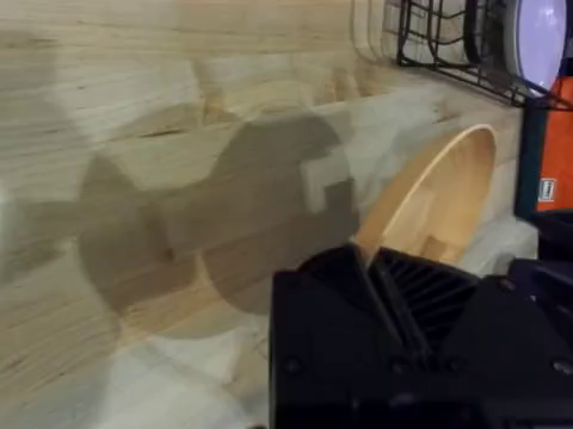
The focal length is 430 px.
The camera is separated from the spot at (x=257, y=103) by 14 inches.
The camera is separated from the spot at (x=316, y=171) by 16 inches.
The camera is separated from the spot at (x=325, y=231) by 17 inches.
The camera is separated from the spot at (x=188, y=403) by 13 inches.
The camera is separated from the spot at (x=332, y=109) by 16 inches.
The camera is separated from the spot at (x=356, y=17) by 16 inches.
